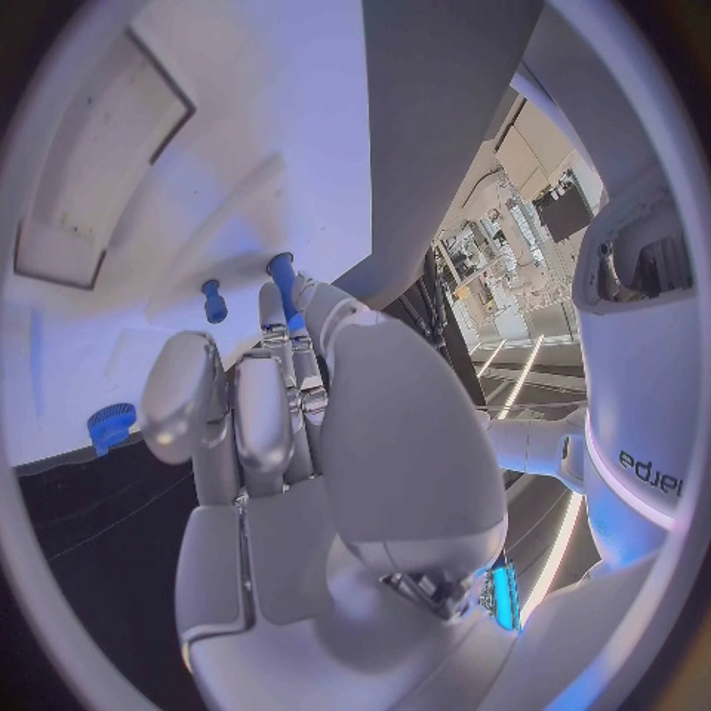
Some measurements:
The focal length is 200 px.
**Question:** What's the depth of the surface at (217, 251) in this frame in inches? Round it. Answer in a sentence.
**Answer:** Relative to the camera, the surface at (217, 251) sits at a depth of 4in.

**Question:** What is the depth value of the blue peg seen at (283, 283) in inches? Round it. Answer in a sentence.
**Answer:** Along the camera's viewing axis, the blue peg seen at (283, 283) is 5in out.

**Question:** is the camera less than 270in away from the surface at (479, 267)
**Answer:** Yes.

**Question:** How far does the surface at (310, 157) sit from the surface at (390, 179) in inches? Round it. Answer in a sentence.
**Answer:** The surface at (390, 179) and the surface at (310, 157) are 3in apart.

**Question:** Depth to the surface at (310, 157), please. In inches, please. Round it. Answer in a sentence.
**Answer:** In camera coordinates, the surface at (310, 157) has a depth of 3in.

**Question:** What is the Euclidean distance between the surface at (254, 190) and the blue peg seen at (283, 283) in inches? Round it. Answer in a sentence.
**Answer:** The real-world distance between the surface at (254, 190) and the blue peg seen at (283, 283) is approximately 2in.

**Question:** Guess how far the surface at (203, 325) is from the lens. In inches, please. Round it. Answer in a sentence.
**Answer:** The camera sees the surface at (203, 325) at a depth of 5in.

